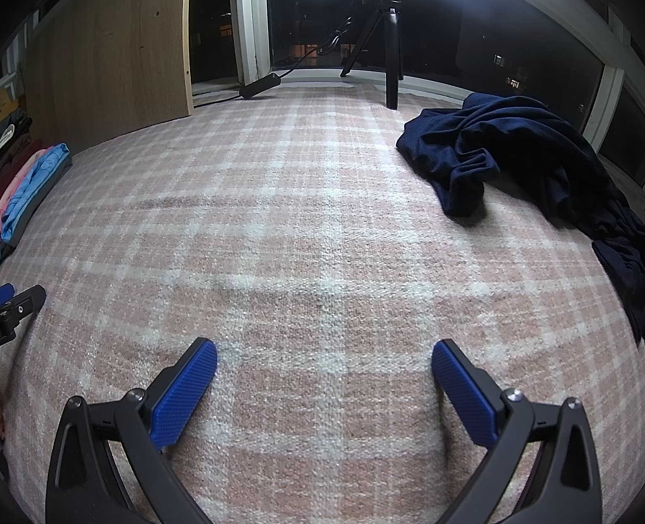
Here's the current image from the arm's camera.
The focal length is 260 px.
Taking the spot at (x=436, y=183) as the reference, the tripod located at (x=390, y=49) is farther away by 66 mm.
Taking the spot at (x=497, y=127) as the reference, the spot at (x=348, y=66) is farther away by 210 mm.
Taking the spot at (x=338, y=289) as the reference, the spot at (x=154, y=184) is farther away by 69 mm.
